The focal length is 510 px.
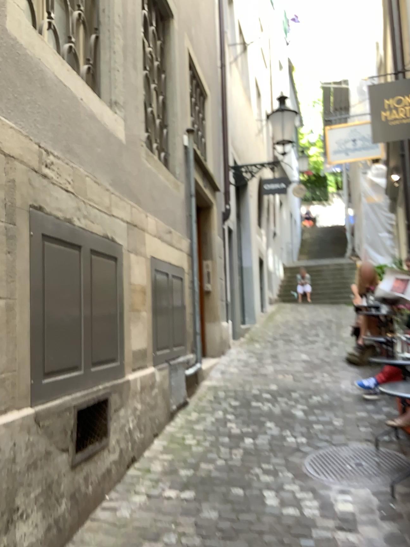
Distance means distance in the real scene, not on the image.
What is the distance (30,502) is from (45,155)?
61.1 inches

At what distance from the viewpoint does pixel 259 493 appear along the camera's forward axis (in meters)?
2.91

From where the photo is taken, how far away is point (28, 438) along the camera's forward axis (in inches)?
83.3

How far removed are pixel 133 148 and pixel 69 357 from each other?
6.12ft

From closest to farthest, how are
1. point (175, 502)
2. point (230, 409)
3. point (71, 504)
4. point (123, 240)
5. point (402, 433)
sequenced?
point (71, 504), point (175, 502), point (123, 240), point (402, 433), point (230, 409)

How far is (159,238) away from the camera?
171 inches

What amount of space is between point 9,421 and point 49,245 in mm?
844

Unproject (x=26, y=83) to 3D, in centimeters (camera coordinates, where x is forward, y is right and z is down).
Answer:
(232, -81, -86)

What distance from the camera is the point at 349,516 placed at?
2.62 meters

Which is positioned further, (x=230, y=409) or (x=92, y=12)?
(x=230, y=409)

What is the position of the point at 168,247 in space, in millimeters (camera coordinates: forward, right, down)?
(4658, -327, -232)

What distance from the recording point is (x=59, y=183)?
2.58 metres

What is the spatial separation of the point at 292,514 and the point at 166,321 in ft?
6.95

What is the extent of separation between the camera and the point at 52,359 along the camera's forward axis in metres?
2.40

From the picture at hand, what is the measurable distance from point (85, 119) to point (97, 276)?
910mm

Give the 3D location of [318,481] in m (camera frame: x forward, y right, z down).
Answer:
(3.08, 0.68, 1.24)

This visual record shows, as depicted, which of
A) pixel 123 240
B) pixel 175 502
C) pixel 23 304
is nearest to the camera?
pixel 23 304

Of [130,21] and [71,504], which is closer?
[71,504]

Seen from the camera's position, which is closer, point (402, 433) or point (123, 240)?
point (123, 240)

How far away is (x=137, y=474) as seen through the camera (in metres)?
3.18

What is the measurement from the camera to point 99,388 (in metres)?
2.87

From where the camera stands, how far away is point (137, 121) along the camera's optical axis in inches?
157

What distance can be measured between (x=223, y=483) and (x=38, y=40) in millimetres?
2608
